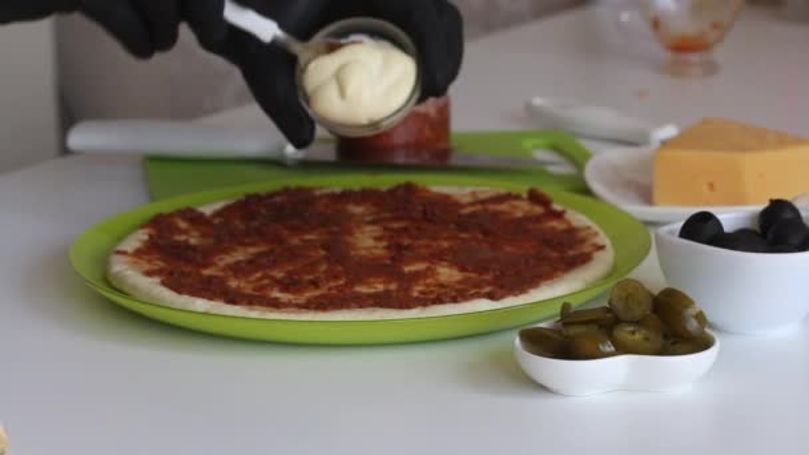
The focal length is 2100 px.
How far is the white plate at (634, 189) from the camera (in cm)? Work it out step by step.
Opposite edges: (584, 168), (760, 207)
True size across the line of sight: about 11.1 cm
Size in the image = sqrt((760 - 584)^2 + (207 - 168)^2) = 180 px
Depth = focal length * true size / size in the image = 2100 * 11.1 / 180 = 129.5 cm
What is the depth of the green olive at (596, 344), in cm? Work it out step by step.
Opposite edges: (572, 351), (614, 347)
True size across the line of sight: about 2.0 cm
Size in the image = sqrt((614 - 572)^2 + (351 - 347)^2) = 42 px
Depth = focal length * true size / size in the image = 2100 * 2.0 / 42 = 100.0 cm
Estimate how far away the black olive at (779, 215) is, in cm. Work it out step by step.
Opposite edges: (758, 225), (798, 209)
True size across the line of sight: about 2.2 cm
Size in the image = sqrt((798 - 758)^2 + (225 - 209)^2) = 43 px
Depth = focal length * true size / size in the image = 2100 * 2.2 / 43 = 107.4 cm
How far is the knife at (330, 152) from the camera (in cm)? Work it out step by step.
Opposite edges: (69, 133), (564, 161)
True size across the line of sight: about 32.2 cm
Size in the image = sqrt((564 - 69)^2 + (161 - 133)^2) = 496 px
Depth = focal length * true size / size in the image = 2100 * 32.2 / 496 = 136.3 cm
